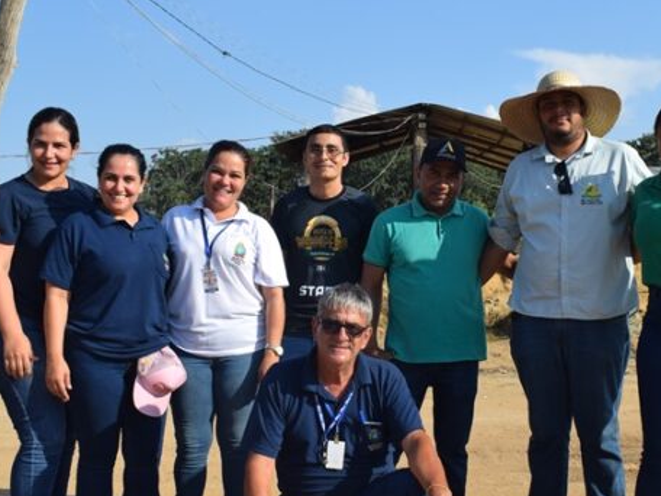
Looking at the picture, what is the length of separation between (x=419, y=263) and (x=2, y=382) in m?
1.96

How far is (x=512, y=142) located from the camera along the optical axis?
15389 mm

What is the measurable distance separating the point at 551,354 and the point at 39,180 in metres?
2.45

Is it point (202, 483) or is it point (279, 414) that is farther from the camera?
point (202, 483)

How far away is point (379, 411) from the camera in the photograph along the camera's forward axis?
3.96 metres

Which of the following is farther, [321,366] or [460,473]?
[460,473]

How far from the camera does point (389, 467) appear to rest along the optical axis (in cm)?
407

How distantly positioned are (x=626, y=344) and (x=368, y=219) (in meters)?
1.44

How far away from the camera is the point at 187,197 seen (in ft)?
123

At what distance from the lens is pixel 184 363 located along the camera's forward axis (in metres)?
4.49

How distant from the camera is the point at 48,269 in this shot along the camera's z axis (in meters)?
4.22

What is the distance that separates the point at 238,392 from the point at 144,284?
2.23 ft

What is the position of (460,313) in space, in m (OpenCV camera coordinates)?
(0.62, 0.32, 4.58)

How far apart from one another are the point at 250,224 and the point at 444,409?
1301mm

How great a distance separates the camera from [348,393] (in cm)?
397

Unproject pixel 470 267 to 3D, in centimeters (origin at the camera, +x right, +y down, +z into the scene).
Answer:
(69, 10, 467)

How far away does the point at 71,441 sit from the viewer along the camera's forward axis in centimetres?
464

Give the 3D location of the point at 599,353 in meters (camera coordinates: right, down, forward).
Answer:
(1.22, 0.48, 4.25)

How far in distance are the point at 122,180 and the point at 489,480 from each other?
325 cm

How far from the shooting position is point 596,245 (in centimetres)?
428
